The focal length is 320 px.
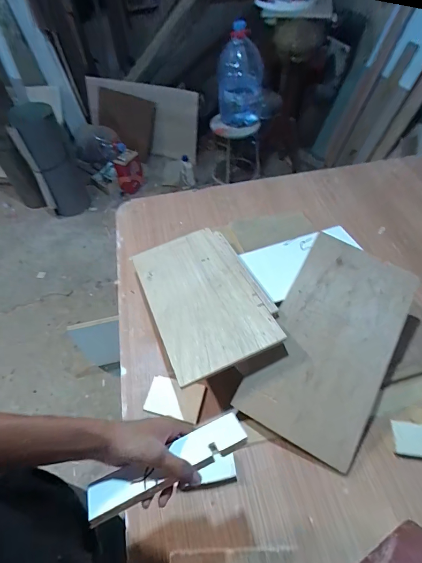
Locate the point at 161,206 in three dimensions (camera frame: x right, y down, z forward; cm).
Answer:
(-15.2, -23.3, 99.0)

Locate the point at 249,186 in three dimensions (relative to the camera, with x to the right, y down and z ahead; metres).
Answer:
(0.125, -0.305, 1.029)

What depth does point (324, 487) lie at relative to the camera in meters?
0.555

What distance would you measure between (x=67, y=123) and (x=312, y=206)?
2046mm

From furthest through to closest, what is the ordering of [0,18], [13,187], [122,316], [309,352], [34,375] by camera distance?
[13,187], [0,18], [34,375], [122,316], [309,352]

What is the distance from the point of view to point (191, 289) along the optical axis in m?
0.741

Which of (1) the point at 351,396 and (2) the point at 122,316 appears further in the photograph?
(2) the point at 122,316

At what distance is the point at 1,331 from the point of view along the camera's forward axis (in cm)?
162.3

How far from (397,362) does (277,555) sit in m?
0.432

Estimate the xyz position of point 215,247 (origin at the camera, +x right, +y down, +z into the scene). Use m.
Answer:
(0.011, -0.083, 0.793)

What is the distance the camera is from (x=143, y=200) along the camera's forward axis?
1030 mm

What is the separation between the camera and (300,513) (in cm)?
53.4

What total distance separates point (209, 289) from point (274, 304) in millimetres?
156

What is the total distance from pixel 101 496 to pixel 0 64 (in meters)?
2.319

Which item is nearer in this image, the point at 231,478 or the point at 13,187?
the point at 231,478

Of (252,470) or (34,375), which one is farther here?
(34,375)

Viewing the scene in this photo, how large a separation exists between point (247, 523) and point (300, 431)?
0.174 metres

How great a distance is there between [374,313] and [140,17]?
2.229 m

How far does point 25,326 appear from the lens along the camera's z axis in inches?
63.82

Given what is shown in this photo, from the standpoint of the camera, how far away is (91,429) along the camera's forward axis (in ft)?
1.231

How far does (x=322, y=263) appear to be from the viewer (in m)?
0.699

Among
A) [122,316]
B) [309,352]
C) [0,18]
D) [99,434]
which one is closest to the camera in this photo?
[99,434]

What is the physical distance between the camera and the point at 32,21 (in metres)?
1.556
